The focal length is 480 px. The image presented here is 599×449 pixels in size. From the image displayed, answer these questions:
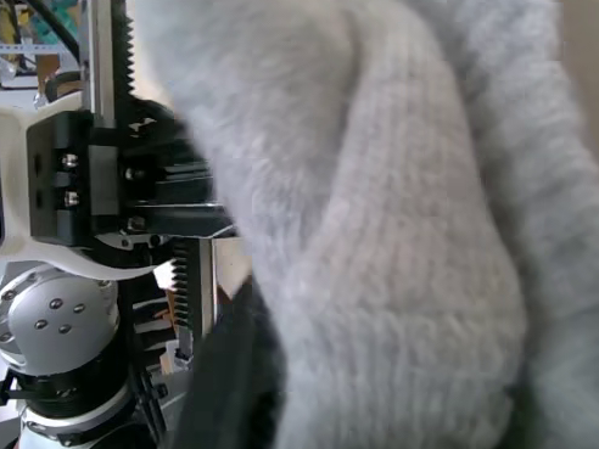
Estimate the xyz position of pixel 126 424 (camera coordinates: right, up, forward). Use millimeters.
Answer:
(-97, -112, 277)

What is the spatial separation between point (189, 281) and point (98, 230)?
3.4 cm

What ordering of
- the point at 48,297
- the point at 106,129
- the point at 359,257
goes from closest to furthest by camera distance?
the point at 359,257 → the point at 106,129 → the point at 48,297

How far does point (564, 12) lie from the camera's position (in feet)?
0.23

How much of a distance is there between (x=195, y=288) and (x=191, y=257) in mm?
10

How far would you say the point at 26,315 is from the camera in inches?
8.35

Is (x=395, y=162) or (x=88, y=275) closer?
(x=395, y=162)

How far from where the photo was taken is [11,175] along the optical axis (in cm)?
13.8

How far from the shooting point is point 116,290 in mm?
239

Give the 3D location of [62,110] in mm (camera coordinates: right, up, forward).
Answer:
(-70, 34, 145)

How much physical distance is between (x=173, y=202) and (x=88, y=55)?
5.3 cm

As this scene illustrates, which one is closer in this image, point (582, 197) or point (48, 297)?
point (582, 197)

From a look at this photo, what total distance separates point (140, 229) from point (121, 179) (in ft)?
0.05

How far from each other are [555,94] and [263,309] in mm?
47

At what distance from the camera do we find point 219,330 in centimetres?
6.5

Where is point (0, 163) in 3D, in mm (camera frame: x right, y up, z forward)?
(-82, 17, 136)

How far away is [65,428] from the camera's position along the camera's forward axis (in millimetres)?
265

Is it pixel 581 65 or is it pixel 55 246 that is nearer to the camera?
pixel 581 65

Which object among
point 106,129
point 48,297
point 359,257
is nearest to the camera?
point 359,257

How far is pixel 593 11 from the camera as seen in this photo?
0.07 m

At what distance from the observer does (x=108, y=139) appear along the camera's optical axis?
13.4cm

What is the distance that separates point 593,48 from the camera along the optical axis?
0.07 meters

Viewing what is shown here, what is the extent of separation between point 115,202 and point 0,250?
0.112 feet
